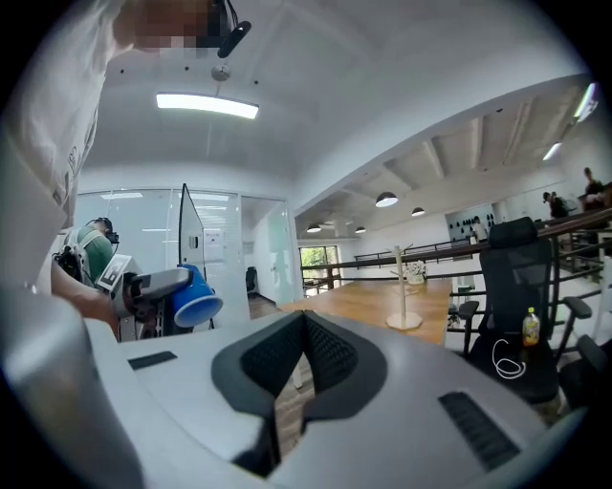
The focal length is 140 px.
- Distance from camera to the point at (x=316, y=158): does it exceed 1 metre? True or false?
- True
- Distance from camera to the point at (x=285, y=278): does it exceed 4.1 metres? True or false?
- False
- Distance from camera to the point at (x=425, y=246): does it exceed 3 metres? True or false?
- True
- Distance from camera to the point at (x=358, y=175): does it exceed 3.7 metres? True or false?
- False
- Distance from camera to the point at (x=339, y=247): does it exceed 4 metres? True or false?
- True
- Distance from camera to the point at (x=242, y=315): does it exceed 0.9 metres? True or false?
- True
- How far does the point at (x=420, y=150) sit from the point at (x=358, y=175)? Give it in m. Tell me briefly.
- Looks like 3.4 metres.
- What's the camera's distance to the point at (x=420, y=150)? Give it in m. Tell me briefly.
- I'd say 3.1 metres.
